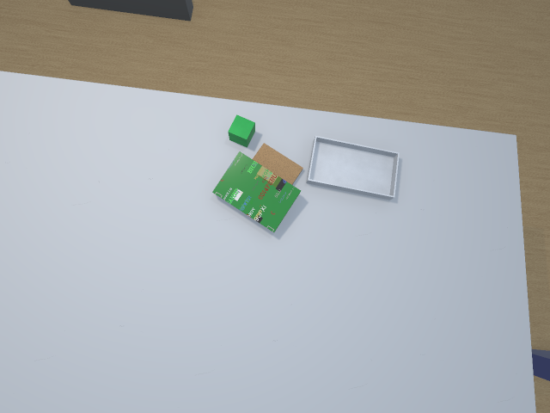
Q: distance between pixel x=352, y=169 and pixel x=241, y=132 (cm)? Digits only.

26.4

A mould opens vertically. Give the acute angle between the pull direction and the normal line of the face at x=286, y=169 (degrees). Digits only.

0

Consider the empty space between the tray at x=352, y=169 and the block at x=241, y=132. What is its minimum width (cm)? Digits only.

13.7

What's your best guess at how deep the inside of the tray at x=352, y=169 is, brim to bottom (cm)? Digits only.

2.2

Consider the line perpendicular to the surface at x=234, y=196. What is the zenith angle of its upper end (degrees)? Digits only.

9

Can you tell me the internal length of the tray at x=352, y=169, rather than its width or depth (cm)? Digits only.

18.9

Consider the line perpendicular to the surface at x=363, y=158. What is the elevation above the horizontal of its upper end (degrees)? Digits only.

90

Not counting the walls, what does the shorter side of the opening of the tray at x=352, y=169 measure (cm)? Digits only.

10.1

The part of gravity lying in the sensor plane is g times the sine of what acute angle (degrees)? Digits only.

13

